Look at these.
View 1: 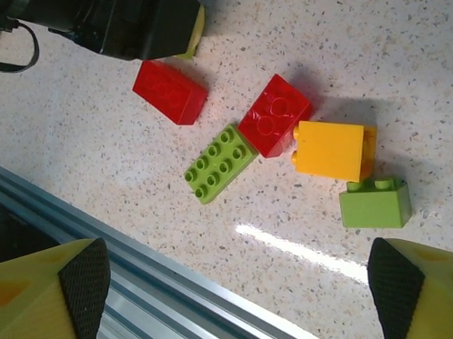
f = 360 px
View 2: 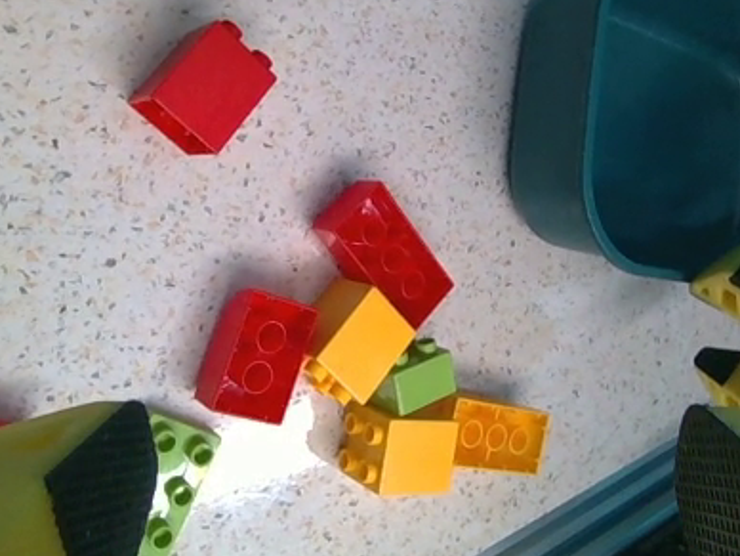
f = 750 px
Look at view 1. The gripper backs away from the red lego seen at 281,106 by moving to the left.
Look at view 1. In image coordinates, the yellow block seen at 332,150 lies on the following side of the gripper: right.
